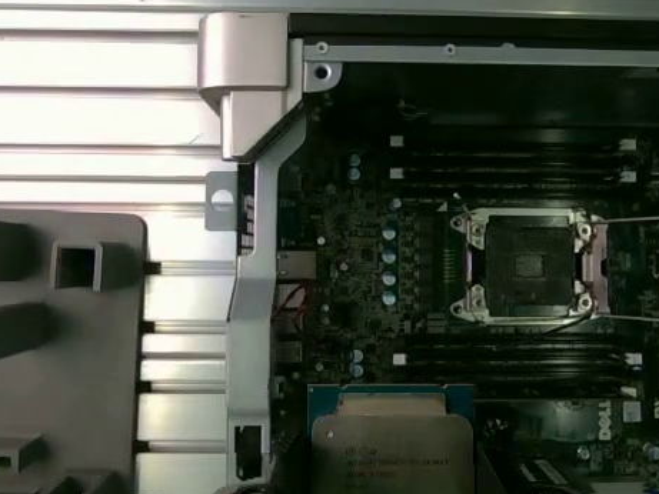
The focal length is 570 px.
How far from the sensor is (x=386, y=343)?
0.365 m

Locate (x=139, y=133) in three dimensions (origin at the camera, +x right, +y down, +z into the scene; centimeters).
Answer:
(-12.9, -7.7, 38.9)

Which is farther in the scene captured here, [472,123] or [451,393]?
[472,123]

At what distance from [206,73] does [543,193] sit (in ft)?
0.779

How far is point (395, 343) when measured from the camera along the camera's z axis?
0.364 meters

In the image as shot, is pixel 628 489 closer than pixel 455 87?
No

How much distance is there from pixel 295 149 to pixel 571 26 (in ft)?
0.393

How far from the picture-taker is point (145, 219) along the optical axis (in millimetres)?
389

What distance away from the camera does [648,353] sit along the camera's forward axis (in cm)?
36.2

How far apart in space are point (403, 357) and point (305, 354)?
62 millimetres

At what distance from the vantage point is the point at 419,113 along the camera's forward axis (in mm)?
341

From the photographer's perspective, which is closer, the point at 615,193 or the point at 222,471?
the point at 615,193

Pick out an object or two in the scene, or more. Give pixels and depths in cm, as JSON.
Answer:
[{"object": "open socket", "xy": [525, 259], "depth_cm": 36.2}, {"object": "cpu", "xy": [390, 467], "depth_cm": 14.9}]

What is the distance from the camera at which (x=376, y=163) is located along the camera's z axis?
36.5 cm

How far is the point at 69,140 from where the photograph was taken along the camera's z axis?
1.280ft

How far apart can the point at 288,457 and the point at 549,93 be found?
0.732ft

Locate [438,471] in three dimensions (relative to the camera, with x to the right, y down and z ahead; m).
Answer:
(0.029, 0.059, 0.149)

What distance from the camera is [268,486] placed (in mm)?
117
